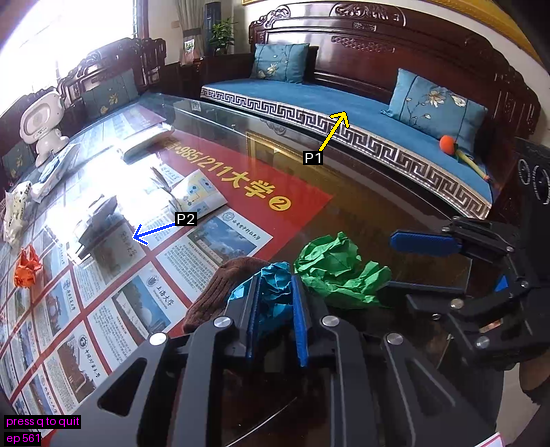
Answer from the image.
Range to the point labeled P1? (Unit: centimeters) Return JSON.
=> {"result_cm": 74.7}
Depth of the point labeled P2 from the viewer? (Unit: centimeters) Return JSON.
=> {"result_cm": 20.3}
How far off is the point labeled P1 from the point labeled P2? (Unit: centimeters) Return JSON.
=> {"result_cm": 85.3}
